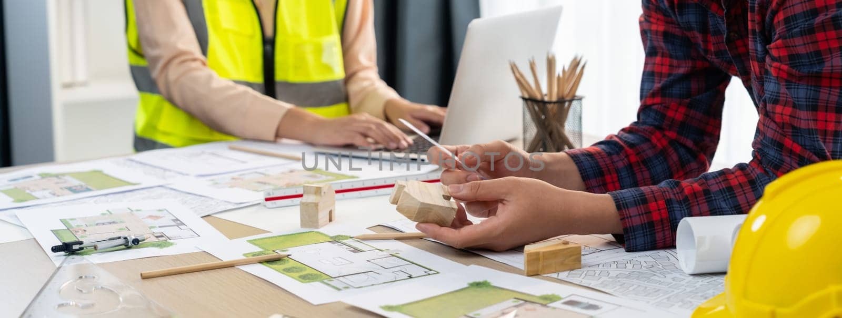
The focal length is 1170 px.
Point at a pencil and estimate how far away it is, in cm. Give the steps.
Pixel: (211, 266)
Edges: (141, 276), (287, 256)
Apparent size = √((287 − 141)² + (276 − 256)²) = 147 px
Real size ≈ 12.8 cm
Depth = focal length × real size ÷ apparent size = 1170 × 12.8 ÷ 147 = 101.9 cm
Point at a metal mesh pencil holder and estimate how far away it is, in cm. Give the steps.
Pixel: (552, 124)
Edges: (524, 130), (581, 119)
Apparent size = √((581 − 524)² + (130 − 119)²) = 58 px
Real size ≈ 7.4 cm
Depth = focal length × real size ÷ apparent size = 1170 × 7.4 ÷ 58 = 149.3 cm
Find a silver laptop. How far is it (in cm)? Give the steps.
Pixel: (486, 82)
Edges: (402, 158), (560, 7)
Apparent size = √((560 − 402)² + (158 − 7)²) = 219 px
Real size ≈ 28.1 cm
Depth = focal length × real size ÷ apparent size = 1170 × 28.1 ÷ 219 = 150.1 cm
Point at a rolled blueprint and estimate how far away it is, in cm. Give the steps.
Pixel: (707, 242)
Edges: (680, 264), (745, 214)
Apparent size = √((745 − 680)² + (264 − 214)²) = 82 px
Real size ≈ 7.1 cm
Depth = focal length × real size ÷ apparent size = 1170 × 7.1 ÷ 82 = 101.3 cm
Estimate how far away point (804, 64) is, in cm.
105.4
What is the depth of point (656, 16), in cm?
128.7
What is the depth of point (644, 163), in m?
1.279
